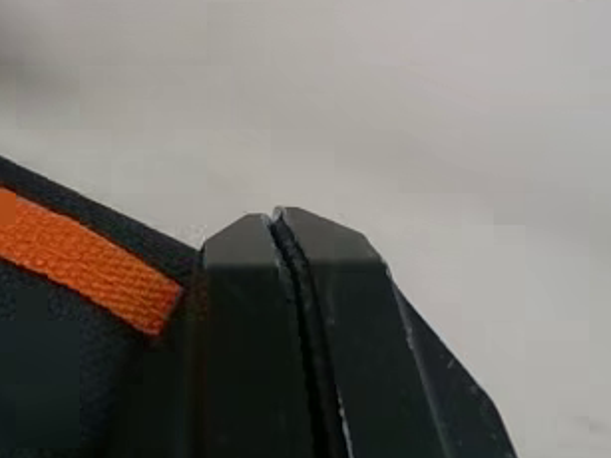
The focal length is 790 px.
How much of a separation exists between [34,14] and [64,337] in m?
0.062

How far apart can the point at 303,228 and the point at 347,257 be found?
11 mm

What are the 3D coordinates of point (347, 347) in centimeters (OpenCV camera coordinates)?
(0.3, 1.0, 6.8)

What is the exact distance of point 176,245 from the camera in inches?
3.95

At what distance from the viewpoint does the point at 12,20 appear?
12.1 centimetres

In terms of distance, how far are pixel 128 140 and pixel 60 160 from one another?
0.035ft

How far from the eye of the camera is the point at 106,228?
3.84 inches

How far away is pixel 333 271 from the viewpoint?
0.247 feet

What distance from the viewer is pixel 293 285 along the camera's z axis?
0.076 metres

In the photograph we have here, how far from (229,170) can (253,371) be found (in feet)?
0.186

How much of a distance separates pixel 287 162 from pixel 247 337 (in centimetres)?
5.7

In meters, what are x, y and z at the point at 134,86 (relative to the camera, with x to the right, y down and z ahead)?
(-0.027, -0.023, 0.121)

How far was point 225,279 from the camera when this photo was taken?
74 mm

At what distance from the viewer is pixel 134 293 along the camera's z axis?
92 mm

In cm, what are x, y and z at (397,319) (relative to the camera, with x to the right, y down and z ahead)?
(0.8, 0.8, 7.1)

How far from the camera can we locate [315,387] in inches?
2.56

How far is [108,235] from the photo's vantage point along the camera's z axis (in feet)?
0.315

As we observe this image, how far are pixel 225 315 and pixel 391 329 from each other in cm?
1.4
